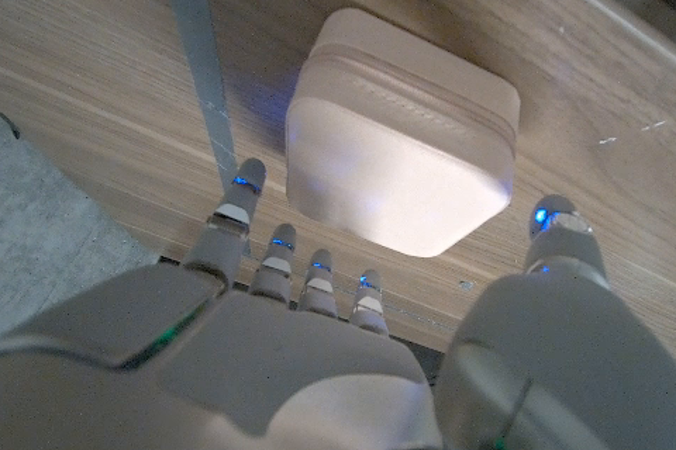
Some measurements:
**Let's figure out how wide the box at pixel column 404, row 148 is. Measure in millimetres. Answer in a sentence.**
The estimated width of the box at pixel column 404, row 148 is 89 millimetres.

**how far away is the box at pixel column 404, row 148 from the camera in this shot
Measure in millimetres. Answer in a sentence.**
The box at pixel column 404, row 148 sits 116 millimetres from the camera.

